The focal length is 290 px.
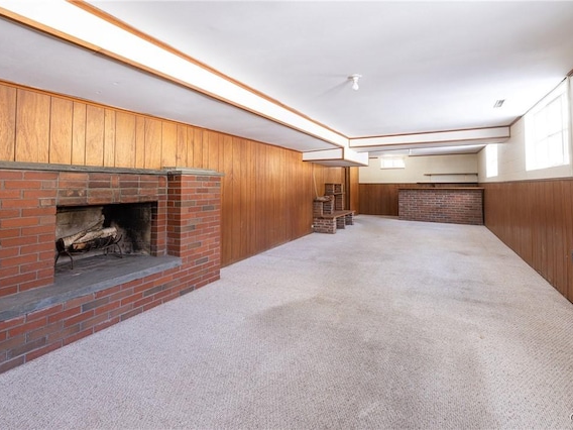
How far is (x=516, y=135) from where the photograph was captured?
4.57 m

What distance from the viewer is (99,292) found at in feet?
7.37

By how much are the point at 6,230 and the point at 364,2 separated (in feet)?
8.68

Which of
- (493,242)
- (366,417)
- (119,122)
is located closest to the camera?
(366,417)

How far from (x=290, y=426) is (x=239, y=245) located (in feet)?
10.7

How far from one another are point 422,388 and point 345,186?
28.6 ft

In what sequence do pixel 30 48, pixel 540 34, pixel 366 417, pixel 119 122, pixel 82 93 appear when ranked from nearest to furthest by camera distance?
pixel 366 417, pixel 30 48, pixel 540 34, pixel 82 93, pixel 119 122

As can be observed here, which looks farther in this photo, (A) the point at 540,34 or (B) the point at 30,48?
(A) the point at 540,34

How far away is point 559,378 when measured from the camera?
1654mm

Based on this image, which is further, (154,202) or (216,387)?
(154,202)

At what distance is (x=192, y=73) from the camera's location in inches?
92.9

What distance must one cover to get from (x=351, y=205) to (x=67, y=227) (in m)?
8.90

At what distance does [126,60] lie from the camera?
1870 mm

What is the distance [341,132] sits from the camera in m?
5.39

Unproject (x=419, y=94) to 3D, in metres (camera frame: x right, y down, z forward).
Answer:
(1.49, -1.36, 3.25)

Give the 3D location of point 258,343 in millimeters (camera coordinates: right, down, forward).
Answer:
(-195, 906, 2042)

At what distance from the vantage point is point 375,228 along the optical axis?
773 centimetres

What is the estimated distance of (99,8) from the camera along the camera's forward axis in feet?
5.55

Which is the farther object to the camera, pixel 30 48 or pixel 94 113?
pixel 94 113

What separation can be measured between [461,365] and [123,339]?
7.50 feet

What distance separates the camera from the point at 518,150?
452 centimetres

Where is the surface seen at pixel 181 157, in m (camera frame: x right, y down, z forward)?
(-1.28, -0.69, 3.52)

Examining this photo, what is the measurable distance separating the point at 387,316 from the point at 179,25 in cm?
267
